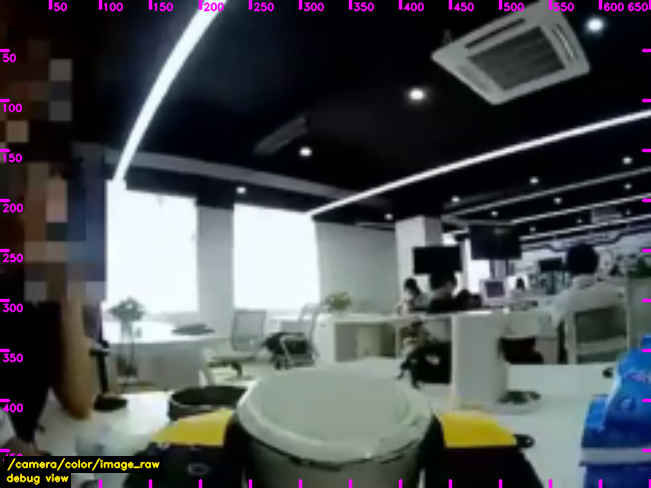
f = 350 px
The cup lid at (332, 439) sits 0.09 meters from the camera.
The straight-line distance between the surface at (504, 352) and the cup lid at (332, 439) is 0.67 meters.
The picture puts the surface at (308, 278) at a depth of 6.10 meters.
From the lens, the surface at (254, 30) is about 2.38 meters away.
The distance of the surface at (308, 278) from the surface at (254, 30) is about 4.38 meters.
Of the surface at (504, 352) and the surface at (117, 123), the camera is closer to the surface at (504, 352).
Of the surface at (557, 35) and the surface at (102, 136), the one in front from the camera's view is the surface at (557, 35).
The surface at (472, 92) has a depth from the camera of 3.11 meters.
